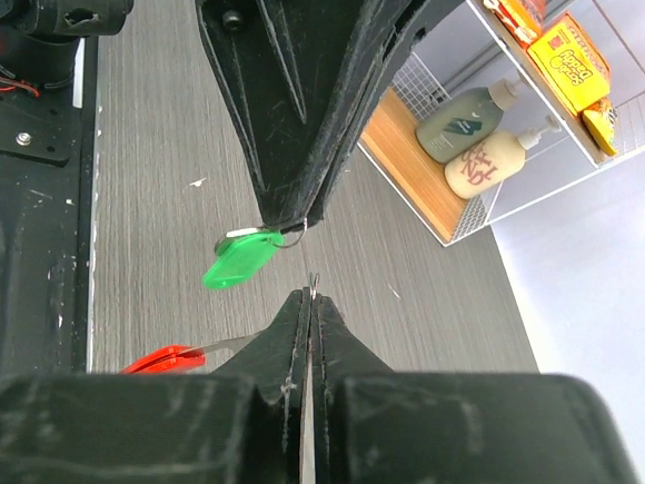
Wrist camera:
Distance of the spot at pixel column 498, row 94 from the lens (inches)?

Approximately 26.8 inches

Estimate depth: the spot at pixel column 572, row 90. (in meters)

Approximately 0.533 meters

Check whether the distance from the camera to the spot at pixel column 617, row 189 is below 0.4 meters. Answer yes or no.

No

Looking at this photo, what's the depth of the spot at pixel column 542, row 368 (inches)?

Approximately 29.4 inches

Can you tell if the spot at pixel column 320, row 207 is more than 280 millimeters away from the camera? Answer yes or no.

No

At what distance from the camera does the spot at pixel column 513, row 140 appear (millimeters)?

Approximately 708 millimeters

